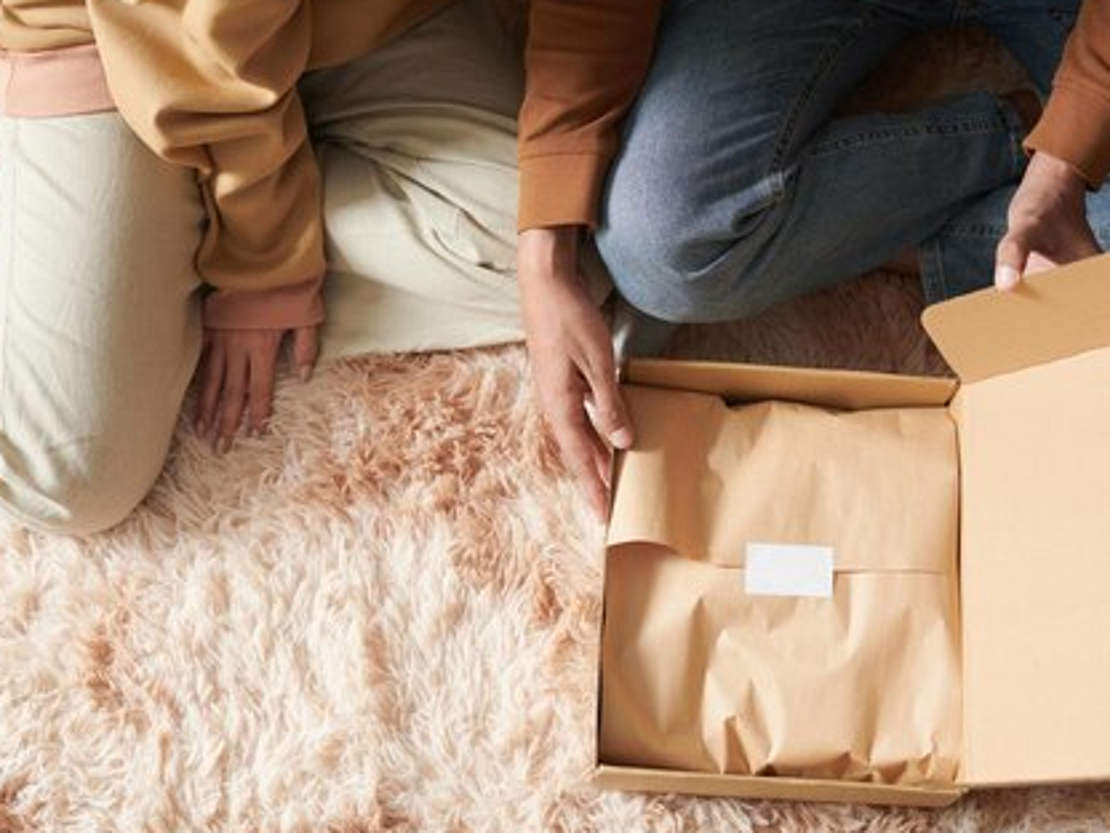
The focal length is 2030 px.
Could you check if point (241, 511) is closer to the camera than 1 m? Answer yes or no. -> No.
Guess how far the blue jeans seen at (956, 161) is from the lens. Answer in a sentence. -> I'd estimate 1.5 m.
Looking at this photo, what's the depth of the cardboard box seen at (1103, 524)? Tell me briefly. -> Depth: 1.3 m.
